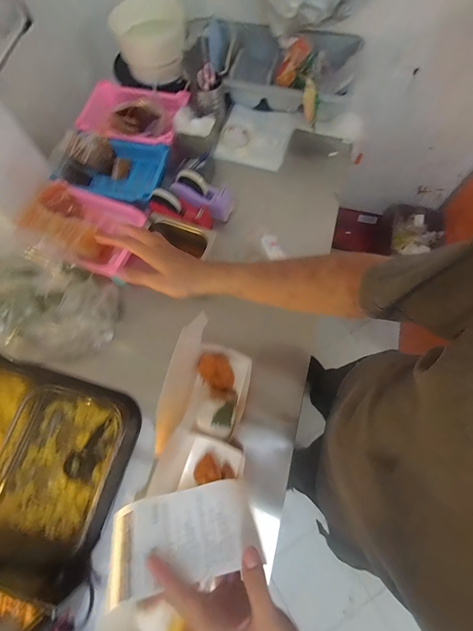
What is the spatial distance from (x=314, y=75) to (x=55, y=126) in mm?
762

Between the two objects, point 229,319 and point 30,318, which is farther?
point 229,319

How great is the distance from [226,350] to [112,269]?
34.8 centimetres

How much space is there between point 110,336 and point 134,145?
0.557m

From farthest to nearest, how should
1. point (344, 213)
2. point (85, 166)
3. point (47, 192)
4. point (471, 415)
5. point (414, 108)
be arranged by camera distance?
point (344, 213) > point (414, 108) > point (85, 166) > point (47, 192) > point (471, 415)

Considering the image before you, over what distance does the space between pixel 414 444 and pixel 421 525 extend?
2.55 inches

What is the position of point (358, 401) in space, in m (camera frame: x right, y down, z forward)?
(0.180, 0.127, 0.443)

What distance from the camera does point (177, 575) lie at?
27.9cm

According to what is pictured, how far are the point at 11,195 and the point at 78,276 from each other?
0.421m

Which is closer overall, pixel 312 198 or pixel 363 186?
pixel 312 198

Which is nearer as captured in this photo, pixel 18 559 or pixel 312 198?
pixel 18 559

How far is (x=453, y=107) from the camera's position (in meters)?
1.004

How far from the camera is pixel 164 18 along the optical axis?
88.6cm

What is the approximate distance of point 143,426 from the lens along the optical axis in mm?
695

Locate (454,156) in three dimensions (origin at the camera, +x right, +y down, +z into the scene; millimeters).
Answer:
(840, -611, 1154)

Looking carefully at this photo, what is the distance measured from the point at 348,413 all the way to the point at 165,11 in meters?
1.181

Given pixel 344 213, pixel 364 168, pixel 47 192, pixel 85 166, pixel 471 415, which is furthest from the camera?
pixel 344 213

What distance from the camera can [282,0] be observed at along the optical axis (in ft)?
2.522

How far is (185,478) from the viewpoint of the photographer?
2.044 feet

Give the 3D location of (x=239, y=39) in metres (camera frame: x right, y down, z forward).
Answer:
(0.009, -0.870, 0.945)

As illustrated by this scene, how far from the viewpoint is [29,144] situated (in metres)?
0.786

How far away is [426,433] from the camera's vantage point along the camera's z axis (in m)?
0.271

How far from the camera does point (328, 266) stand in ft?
1.280
